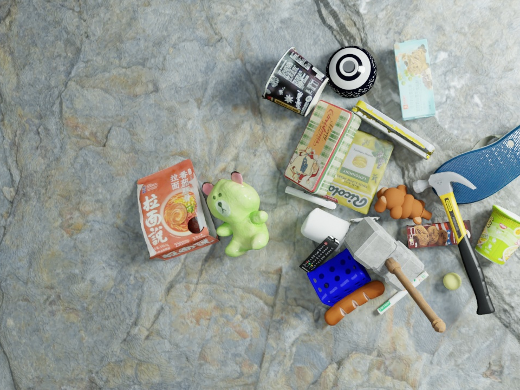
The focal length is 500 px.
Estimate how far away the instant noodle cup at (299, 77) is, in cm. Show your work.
Opposite edges: (294, 47), (267, 100)
True size ≈ 13.5 cm
Size in pixels = √((294 - 267)² + (100 - 47)²) = 59 px
Depth = focal length · true size / size in pixels = 500 · 13.5 / 59 = 114.4 cm
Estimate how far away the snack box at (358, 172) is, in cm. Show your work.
Opposite edges: (374, 136), (344, 206)
True size ≈ 17.7 cm
Size in pixels = √((374 - 344)² + (206 - 136)²) = 76 px
Depth = focal length · true size / size in pixels = 500 · 17.7 / 76 = 116.4 cm
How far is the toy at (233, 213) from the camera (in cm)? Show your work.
Opposite edges: (232, 172), (260, 249)
True size ≈ 19.6 cm
Size in pixels = √((260 - 232)² + (249 - 172)²) = 82 px
Depth = focal length · true size / size in pixels = 500 · 19.6 / 82 = 119.5 cm
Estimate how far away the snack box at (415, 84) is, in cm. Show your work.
Opposite edges: (409, 40), (419, 118)
True size ≈ 17.8 cm
Size in pixels = √((419 - 409)² + (118 - 40)²) = 79 px
Depth = focal length · true size / size in pixels = 500 · 17.8 / 79 = 112.7 cm
